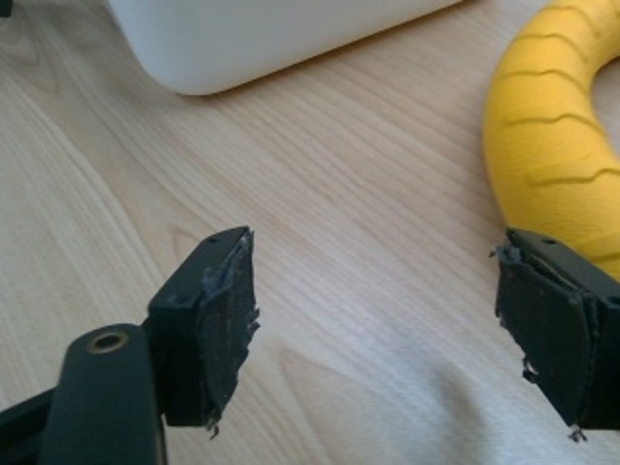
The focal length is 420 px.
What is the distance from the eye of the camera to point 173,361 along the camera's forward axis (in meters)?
0.070

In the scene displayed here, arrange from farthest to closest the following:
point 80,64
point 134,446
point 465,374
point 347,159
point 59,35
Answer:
point 59,35
point 80,64
point 347,159
point 465,374
point 134,446

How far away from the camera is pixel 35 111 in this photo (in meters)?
0.243

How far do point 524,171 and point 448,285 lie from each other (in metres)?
0.047

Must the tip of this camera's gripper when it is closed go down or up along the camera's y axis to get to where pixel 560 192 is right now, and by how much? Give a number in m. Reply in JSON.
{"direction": "up", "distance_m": 0.018}

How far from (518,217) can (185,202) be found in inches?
5.32

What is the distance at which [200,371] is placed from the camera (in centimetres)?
7.0

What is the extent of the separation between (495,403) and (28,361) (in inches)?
6.16

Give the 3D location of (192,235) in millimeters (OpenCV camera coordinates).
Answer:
(-48, 1, 177)

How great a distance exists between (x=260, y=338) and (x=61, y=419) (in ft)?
0.314

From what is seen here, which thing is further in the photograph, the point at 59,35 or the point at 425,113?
the point at 59,35

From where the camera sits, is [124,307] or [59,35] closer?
[124,307]

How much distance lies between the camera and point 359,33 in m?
0.238

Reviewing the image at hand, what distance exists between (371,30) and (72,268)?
0.641ft

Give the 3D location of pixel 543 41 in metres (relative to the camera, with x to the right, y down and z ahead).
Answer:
(0.093, -0.076, 0.161)

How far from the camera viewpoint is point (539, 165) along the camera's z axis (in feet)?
0.422

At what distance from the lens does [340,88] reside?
8.87 inches

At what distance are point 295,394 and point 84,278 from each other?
0.319 feet

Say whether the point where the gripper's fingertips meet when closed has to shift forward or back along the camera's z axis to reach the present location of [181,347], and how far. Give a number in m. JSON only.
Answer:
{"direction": "back", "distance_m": 0.042}

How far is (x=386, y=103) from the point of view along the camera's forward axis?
21.4cm

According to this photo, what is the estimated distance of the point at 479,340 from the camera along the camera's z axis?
0.136 m

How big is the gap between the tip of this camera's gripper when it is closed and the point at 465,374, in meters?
0.054

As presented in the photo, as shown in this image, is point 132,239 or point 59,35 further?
point 59,35

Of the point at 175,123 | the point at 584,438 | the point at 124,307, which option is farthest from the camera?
the point at 175,123

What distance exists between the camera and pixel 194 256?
0.086 meters

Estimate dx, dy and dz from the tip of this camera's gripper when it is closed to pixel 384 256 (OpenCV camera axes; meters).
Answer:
(0.012, 0.003, 0.048)

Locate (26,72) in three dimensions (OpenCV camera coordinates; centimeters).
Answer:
(-17.3, -9.8, 26.9)
